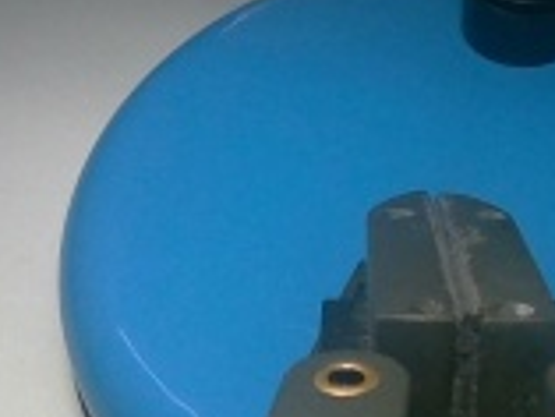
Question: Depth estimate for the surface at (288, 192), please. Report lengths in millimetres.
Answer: Somewhere near 131mm.

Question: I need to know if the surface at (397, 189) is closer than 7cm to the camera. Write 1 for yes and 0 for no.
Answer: 0

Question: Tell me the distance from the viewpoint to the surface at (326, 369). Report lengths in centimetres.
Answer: 7.2cm.

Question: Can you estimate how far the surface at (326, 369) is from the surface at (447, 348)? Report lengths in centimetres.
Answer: Looks like 1.3cm.

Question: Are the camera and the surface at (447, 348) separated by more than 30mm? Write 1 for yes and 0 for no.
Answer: 1

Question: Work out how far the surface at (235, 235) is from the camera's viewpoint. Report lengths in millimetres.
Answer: Estimated at 127mm.

